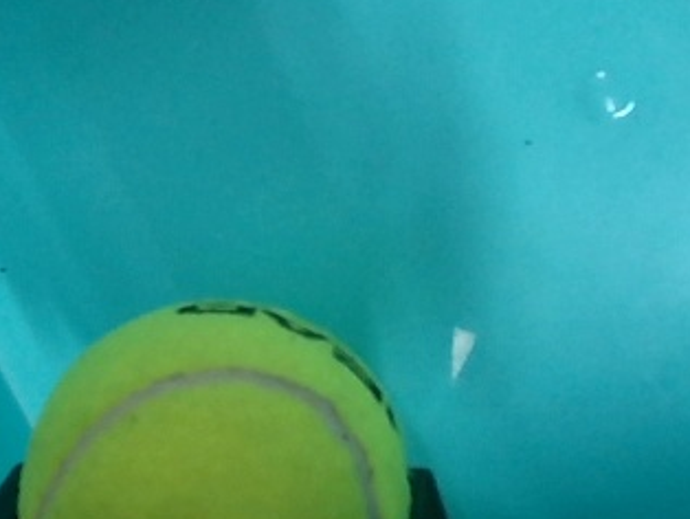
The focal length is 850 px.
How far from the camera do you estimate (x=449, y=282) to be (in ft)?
0.590

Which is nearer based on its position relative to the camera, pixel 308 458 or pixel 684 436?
pixel 308 458

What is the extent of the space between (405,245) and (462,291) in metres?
0.015

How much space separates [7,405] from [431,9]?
136 mm

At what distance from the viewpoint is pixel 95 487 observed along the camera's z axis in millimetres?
123

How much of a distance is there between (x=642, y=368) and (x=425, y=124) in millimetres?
67

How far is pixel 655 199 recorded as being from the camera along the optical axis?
0.167 metres

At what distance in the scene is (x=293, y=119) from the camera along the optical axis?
173mm

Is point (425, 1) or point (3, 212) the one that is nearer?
point (425, 1)

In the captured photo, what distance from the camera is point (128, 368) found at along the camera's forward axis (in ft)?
0.418

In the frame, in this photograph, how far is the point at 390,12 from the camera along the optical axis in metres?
0.162

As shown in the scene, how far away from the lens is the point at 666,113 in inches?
6.34

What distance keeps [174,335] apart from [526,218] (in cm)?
7.8

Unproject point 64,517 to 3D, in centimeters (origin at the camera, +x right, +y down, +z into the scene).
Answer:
(-4.1, 3.7, 12.3)

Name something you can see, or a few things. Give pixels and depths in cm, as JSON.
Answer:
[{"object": "ball", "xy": [214, 493], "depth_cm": 12.3}]

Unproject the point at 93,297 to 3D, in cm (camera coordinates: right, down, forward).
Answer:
(-5.9, 0.9, 19.6)

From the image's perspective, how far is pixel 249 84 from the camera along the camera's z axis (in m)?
0.172

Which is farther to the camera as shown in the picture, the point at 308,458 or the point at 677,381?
the point at 677,381
